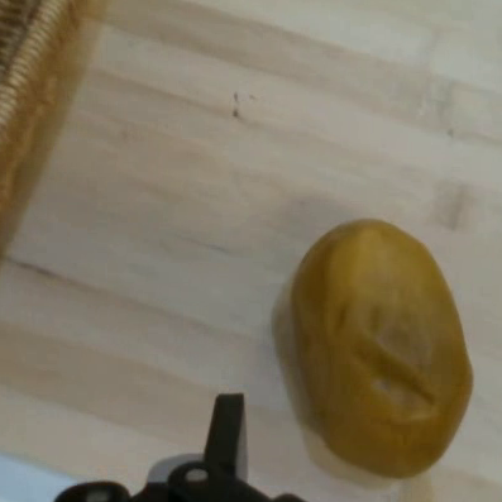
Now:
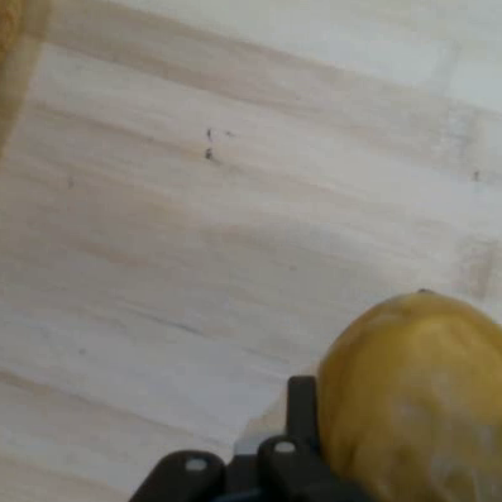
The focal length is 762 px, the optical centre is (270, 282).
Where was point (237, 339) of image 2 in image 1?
[257, 257]
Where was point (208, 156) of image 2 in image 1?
[235, 114]
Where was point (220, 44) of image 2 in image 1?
[245, 27]
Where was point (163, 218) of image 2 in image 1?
[199, 163]
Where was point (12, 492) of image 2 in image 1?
[81, 369]
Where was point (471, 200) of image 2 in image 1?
[446, 152]
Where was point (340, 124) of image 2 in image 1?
[342, 92]
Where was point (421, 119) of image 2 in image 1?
[407, 88]
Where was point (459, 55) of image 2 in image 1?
[439, 38]
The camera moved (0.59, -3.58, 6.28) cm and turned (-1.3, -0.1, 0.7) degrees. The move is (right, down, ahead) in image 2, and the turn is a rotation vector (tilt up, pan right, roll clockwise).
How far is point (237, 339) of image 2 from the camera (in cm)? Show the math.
Match in image 1: (257, 257)
Lens distortion: small
Corrected for the turn = (257, 257) rotated by (1.3, 0.1, -0.7) degrees = (258, 240)
Parallax in y = 240 - 339 = -99 px
Pixels from centre = 240 - 282 = -42 px
Depth = (focal length · move down - pixels from centre · move ahead) / parallax = (762 · (-3.58) - (-42) · 6.28) / (-99) = (-2727.96 - (-263.76)) / (-99) = -2464.2 / (-99) = 24.9 cm
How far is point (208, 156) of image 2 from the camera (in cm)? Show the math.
Match in image 1: (235, 114)
Lens distortion: small
Corrected for the turn = (235, 114) rotated by (1.3, 0.1, -0.7) degrees = (234, 96)
Parallax in y = 96 - 156 = -60 px
Pixels from centre = 96 - 282 = -186 px
Depth = (focal length · move down - pixels from centre · move ahead) / parallax = (762 · (-3.58) - (-186) · 6.28) / (-60) = (-2727.96 - (-1168.08)) / (-60) = -1559.88 / (-60) = 26.0 cm
